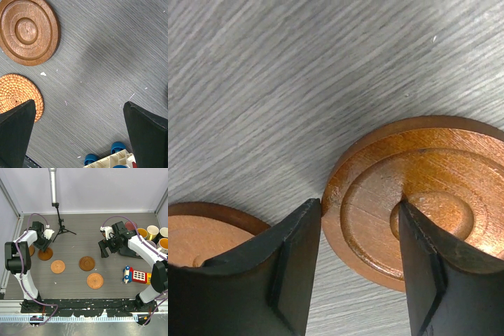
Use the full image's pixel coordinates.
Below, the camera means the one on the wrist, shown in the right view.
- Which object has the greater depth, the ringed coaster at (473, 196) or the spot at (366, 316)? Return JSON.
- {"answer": "spot at (366, 316)"}
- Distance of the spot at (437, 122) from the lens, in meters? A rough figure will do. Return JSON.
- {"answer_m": 0.12}
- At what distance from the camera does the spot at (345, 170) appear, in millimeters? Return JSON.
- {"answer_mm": 138}
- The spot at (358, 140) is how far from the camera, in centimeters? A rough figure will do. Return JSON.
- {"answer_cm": 14}
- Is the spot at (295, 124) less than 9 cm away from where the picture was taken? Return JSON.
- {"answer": false}
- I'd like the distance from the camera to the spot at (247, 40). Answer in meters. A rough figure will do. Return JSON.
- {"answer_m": 0.12}
